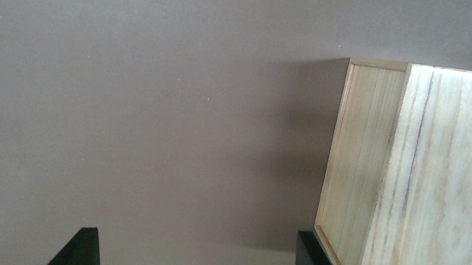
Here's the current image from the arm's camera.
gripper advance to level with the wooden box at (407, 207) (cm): 28.0
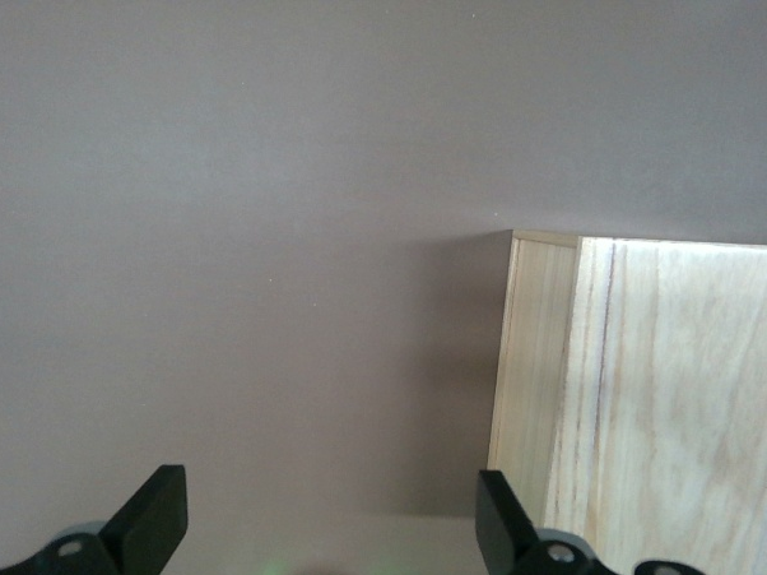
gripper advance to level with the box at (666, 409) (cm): 28.0
